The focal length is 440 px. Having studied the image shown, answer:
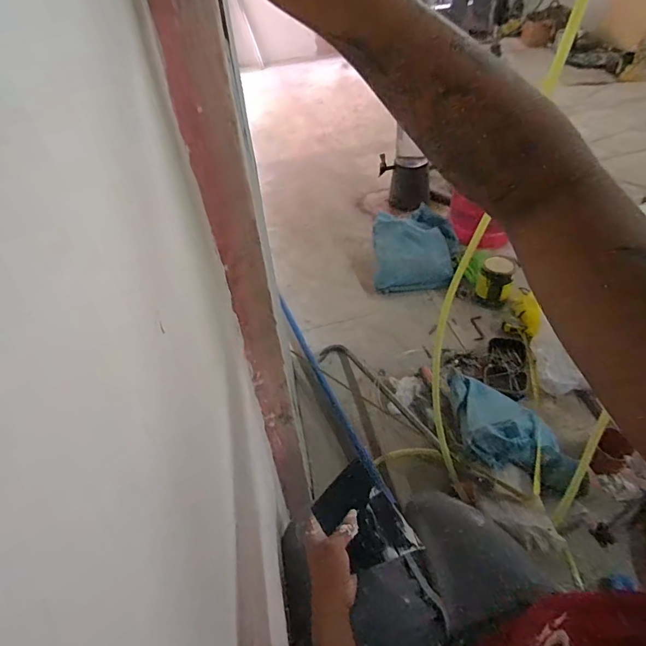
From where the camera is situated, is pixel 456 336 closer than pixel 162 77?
No

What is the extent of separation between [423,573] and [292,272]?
0.998 metres

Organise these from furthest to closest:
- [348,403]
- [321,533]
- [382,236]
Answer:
[382,236], [348,403], [321,533]

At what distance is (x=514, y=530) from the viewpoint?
0.724 m

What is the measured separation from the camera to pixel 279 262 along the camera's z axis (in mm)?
1418

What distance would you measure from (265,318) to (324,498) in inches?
10.48

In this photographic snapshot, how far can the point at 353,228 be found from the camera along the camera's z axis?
165.4 centimetres

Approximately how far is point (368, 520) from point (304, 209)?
1.417 m

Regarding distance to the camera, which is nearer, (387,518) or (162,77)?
(162,77)

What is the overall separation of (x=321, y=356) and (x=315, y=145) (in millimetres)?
1320

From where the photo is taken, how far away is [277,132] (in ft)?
7.766

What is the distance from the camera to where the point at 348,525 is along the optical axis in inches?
21.73

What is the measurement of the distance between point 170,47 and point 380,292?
1.106 metres

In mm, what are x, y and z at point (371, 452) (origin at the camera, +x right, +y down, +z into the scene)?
(113, 301, 1009)

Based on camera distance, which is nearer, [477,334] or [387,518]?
[387,518]

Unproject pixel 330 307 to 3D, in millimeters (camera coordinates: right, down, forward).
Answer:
(25, -50, 1395)

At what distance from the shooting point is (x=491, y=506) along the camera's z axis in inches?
29.96

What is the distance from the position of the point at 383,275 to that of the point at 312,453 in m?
0.618

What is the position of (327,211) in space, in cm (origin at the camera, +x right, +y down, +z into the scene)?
(1.9, -44.4, 173.8)

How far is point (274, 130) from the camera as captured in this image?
240.0 centimetres

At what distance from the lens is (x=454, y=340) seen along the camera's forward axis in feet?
4.071

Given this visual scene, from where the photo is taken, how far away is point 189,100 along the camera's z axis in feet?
1.135

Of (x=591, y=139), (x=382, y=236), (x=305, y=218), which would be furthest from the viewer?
(x=591, y=139)
